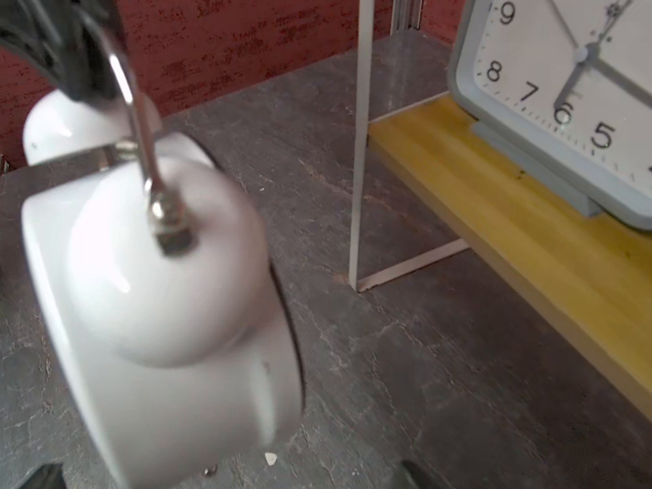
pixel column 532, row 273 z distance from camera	22 centimeters.
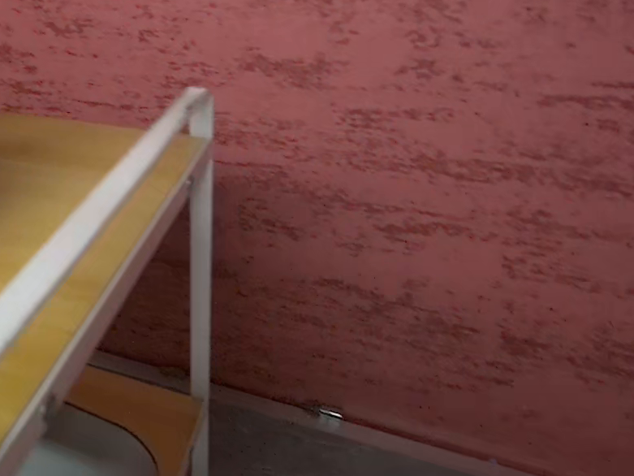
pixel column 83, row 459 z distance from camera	19 centimeters.
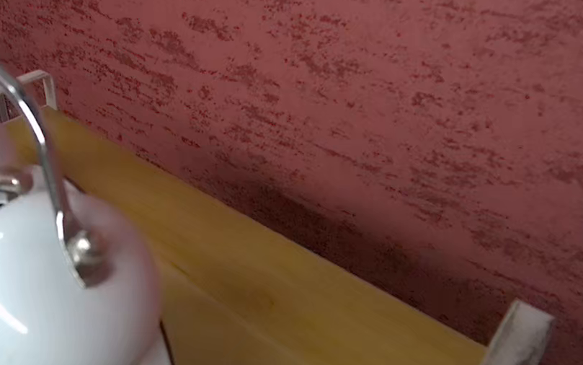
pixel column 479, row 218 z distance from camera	39 centimeters.
